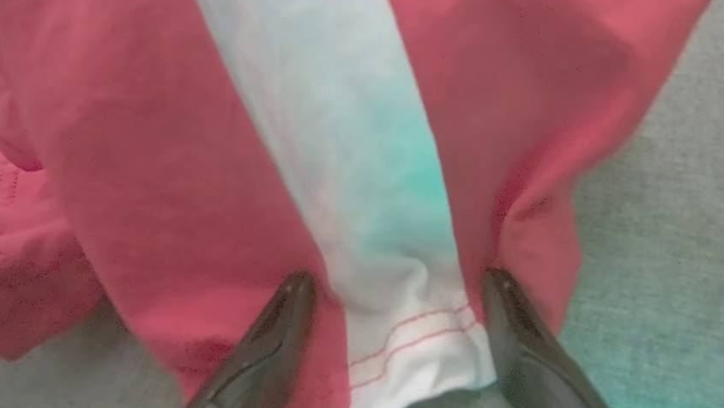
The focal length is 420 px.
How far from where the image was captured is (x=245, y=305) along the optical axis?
98 mm

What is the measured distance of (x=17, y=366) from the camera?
4.72 inches

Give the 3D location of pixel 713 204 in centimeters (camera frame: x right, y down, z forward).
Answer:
(8.6, 0.0, 9.7)

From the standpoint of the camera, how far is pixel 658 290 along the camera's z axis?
0.09 meters

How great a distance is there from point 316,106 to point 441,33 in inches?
1.02

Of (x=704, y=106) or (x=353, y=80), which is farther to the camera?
(x=704, y=106)

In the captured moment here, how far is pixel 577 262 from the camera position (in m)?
0.09

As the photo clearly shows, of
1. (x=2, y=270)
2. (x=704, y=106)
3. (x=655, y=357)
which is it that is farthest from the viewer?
(x=704, y=106)

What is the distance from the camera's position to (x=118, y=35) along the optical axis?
85 millimetres

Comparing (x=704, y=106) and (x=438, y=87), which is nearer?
(x=438, y=87)

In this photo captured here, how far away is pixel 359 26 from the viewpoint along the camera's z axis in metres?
0.08

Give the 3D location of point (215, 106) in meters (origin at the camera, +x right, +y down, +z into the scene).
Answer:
(-0.028, -0.019, 0.087)

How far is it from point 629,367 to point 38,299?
136 millimetres

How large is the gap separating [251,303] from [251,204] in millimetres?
24

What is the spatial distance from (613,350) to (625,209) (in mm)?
39

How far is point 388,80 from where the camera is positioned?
0.261 ft

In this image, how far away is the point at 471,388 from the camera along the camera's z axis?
0.278 ft
